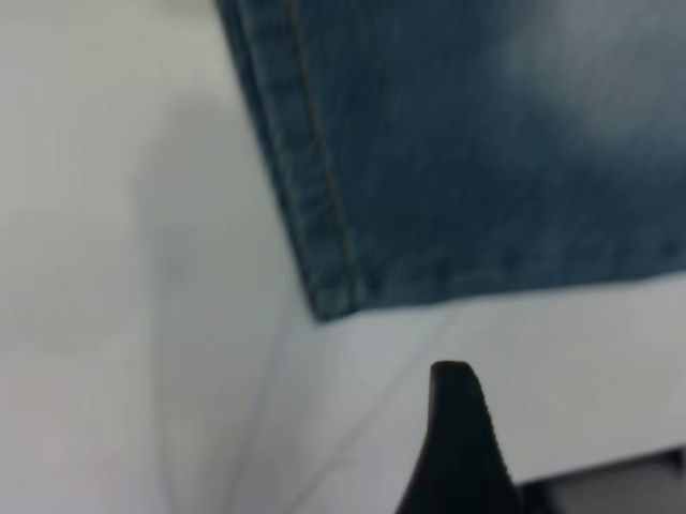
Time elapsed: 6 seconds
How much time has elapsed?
6 seconds have elapsed.
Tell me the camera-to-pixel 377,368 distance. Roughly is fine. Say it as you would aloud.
thirty centimetres
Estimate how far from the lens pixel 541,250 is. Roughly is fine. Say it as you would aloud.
twenty-nine centimetres
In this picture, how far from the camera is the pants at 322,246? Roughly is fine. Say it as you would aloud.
twenty-seven centimetres
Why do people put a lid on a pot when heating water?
A lid keeps the heat in, so the water boils sooner.
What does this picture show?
A blurry close-up of a piece of blue denim lying on a pale surface, with a dark gripper finger at the bottom edge.
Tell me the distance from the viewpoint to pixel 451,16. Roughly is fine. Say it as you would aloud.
twenty-four centimetres
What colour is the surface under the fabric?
White or light grey.
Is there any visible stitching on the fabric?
Yes, there is.
